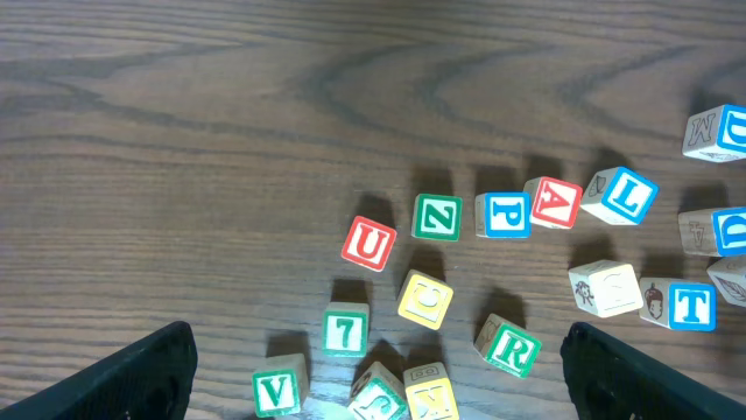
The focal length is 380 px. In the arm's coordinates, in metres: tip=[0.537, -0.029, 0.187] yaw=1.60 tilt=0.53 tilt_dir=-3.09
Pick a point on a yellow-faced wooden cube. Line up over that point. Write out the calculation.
Yellow-faced wooden cube: at (426, 295)
Where the gripper would land: (375, 273)
Error right in the picture ~ 0.034 m
Error up in the picture ~ -0.011 m
Picture right, in the arm's axes = (cos(yaw), sin(yaw)) = (cos(1.60), sin(1.60)) = (-0.029, 1.000)
Picture up, in the arm's axes = (-sin(yaw), cos(yaw)) = (-1.000, -0.029)
Move = error right * picture right + error up * picture up = 0.034 * (-0.029, 1.000) + (-0.011) * (-1.000, -0.029) = (0.010, 0.034) m
Target = tip + move = (0.537, -0.029) + (0.010, 0.034) = (0.547, 0.005) m
Distance to move = sqrt(0.010**2 + 0.034**2) = 0.035 m
Already lined up (within 0.02 m)? 0.035 >= 0.02, so no
